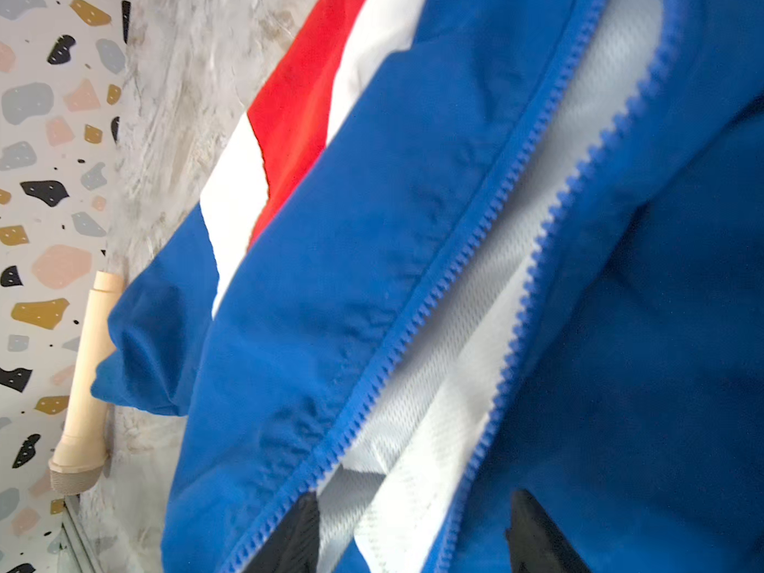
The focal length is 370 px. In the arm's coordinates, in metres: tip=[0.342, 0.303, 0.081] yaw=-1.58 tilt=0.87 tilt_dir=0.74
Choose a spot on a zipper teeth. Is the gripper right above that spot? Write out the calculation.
Zipper teeth: pixel (529, 297)
Spot straight below the gripper: (459, 484)
Gap right in the picture ~ 0.025 m
Gap up in the picture ~ 0.052 m
Picture right, in the arm's axes = (cos(yaw), sin(yaw)) = (cos(-1.58), sin(-1.58)) = (-0.009, -1.000)
Picture up, in the arm's axes = (-sin(yaw), cos(yaw)) = (1.000, -0.009)
Move = gap right * picture right + gap up * picture up = 0.025 * (-0.009, -1.000) + 0.052 * (1.000, -0.009) = (0.052, -0.025) m
Target = tip + move = (0.342, 0.303) + (0.052, -0.025) = (0.394, 0.278) m
Length of the move = sqrt(0.052**2 + (-0.025)**2) = 0.058 m
Lined up (within 0.02 m)? 0.058 >= 0.02, so no
